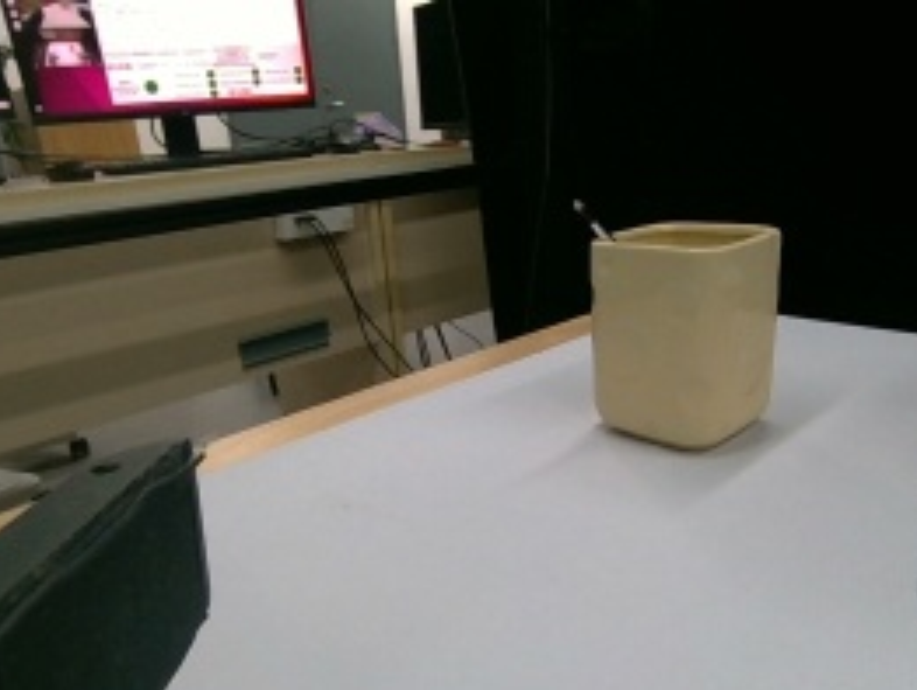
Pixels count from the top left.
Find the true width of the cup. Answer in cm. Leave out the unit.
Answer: 9.7
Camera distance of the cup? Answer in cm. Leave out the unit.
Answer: 37.1
